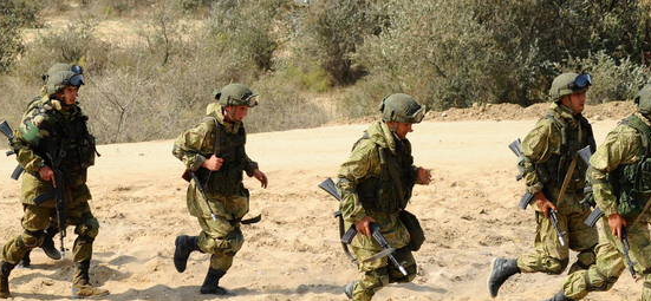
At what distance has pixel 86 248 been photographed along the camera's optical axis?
6842mm

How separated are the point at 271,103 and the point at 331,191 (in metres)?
12.9

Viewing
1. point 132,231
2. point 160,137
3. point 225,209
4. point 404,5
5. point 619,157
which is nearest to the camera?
point 619,157

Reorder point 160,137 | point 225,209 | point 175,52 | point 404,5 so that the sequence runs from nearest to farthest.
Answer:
point 225,209, point 160,137, point 404,5, point 175,52

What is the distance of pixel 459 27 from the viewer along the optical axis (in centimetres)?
1730

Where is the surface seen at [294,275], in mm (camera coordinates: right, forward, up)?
(-259, 7633, -1050)

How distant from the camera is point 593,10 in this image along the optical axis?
18934 millimetres

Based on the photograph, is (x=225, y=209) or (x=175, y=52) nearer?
(x=225, y=209)

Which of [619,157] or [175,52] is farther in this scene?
[175,52]

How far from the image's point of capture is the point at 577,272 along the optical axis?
20.2ft

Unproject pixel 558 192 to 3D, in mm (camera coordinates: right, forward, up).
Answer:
(1606, 6399, -293)

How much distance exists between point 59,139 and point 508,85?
41.6 ft

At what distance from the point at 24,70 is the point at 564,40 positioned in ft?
40.5

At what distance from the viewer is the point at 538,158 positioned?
633 cm

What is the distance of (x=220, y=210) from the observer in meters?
6.73

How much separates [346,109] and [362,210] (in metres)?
12.8

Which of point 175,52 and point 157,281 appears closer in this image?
point 157,281

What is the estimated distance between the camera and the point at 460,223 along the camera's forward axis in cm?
911

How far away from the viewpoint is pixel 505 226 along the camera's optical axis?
9135mm

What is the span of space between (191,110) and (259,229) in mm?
9421

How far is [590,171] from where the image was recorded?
5.82m

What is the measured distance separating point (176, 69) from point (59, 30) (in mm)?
5783

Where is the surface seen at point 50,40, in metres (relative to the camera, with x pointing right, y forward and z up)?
(-6.82, 22.12, 2.72)
